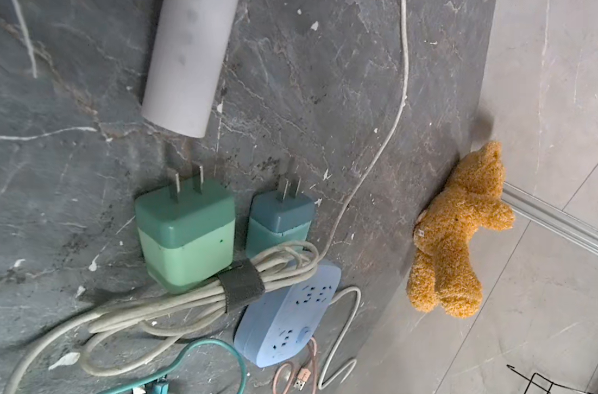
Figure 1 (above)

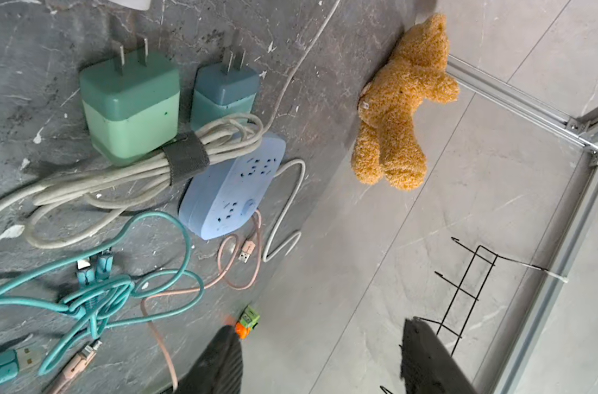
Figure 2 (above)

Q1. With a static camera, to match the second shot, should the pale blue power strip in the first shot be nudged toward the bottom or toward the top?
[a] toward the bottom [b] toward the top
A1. b

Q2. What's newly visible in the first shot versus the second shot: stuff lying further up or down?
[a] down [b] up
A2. b

